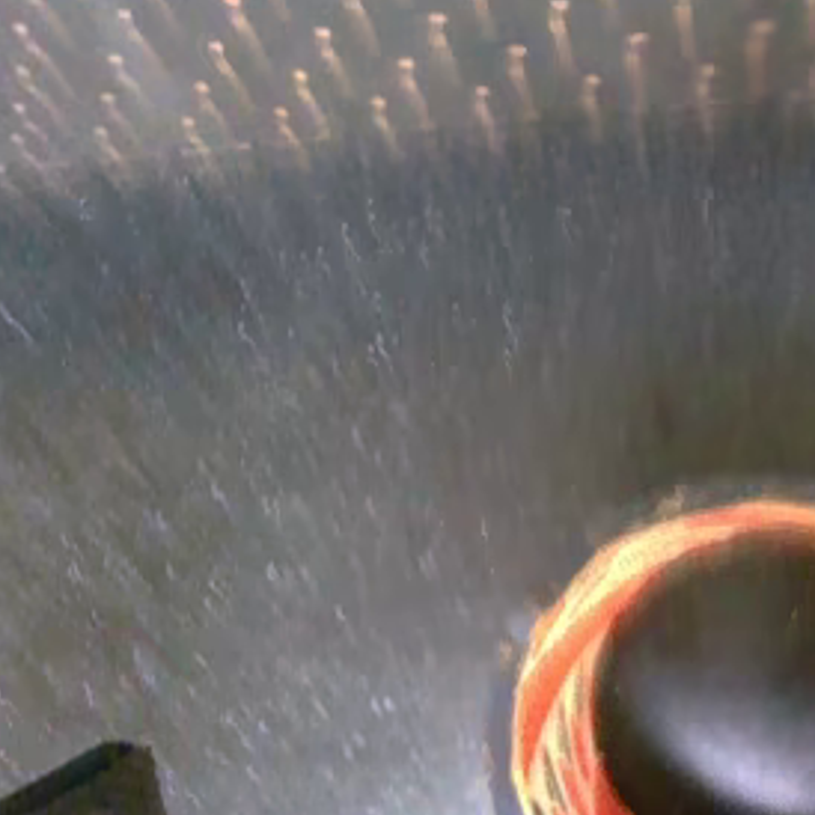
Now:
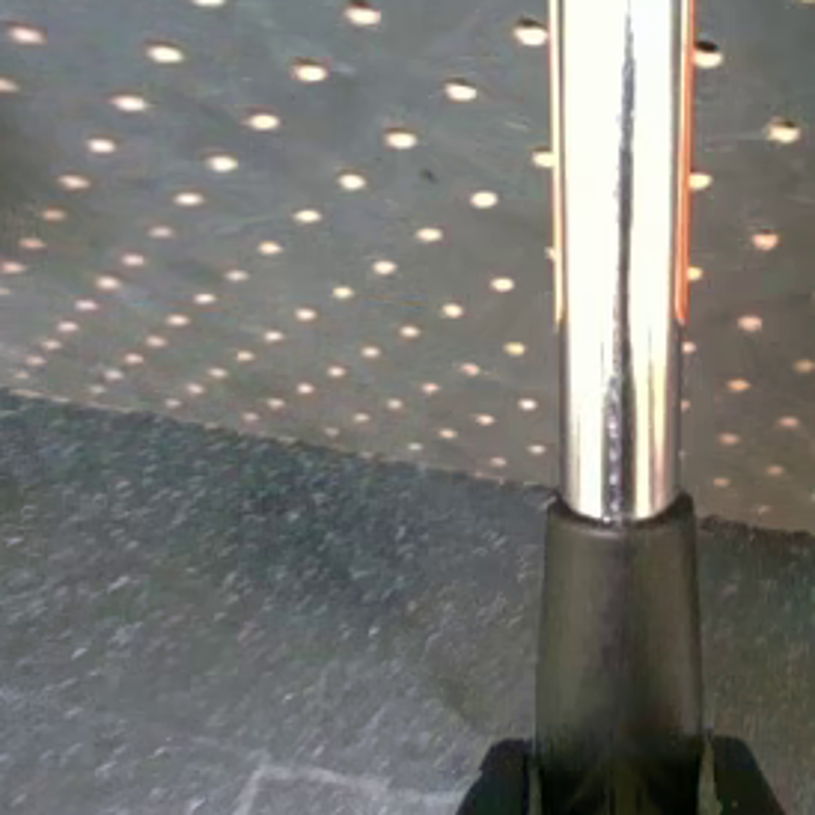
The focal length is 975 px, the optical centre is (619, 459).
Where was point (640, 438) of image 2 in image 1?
moved
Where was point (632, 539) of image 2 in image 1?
moved
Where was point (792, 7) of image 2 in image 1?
out of view
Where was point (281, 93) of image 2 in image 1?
out of view
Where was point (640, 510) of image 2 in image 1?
moved
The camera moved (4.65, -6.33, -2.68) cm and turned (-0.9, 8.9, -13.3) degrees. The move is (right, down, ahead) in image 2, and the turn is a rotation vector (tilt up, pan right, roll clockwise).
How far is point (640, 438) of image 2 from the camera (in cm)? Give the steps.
In image 1: it moved, so can't triangulate
Depth by eye ≈ 7.9 cm
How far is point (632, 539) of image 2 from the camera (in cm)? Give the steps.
In image 1: it moved, so can't triangulate
Depth by eye ≈ 8.0 cm
